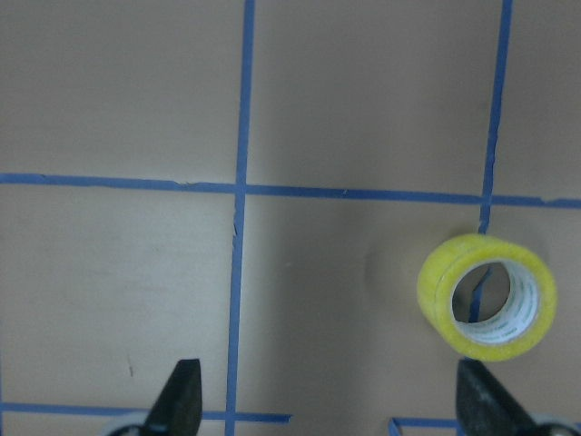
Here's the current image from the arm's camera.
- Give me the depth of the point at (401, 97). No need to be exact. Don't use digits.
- Forty centimetres
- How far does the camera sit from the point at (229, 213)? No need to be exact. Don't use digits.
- Forty-one centimetres
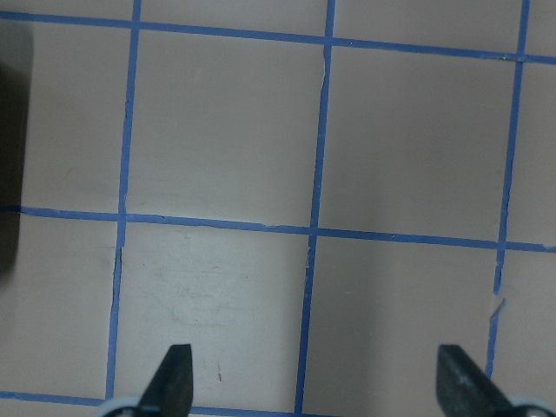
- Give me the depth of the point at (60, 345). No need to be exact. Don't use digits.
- Fifty-one centimetres
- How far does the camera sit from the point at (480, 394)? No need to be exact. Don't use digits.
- Eleven centimetres
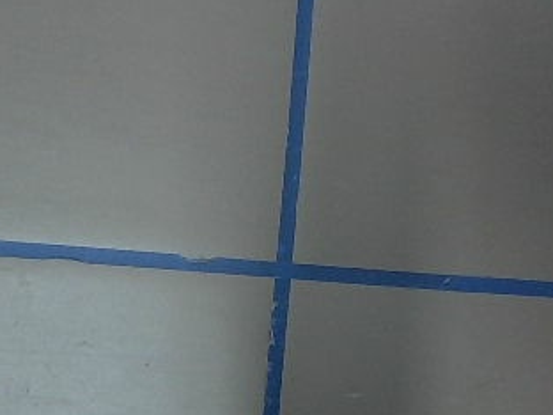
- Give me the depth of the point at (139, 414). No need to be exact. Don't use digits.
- Fifty centimetres
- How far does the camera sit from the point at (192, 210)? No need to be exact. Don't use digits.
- Fifty-one centimetres
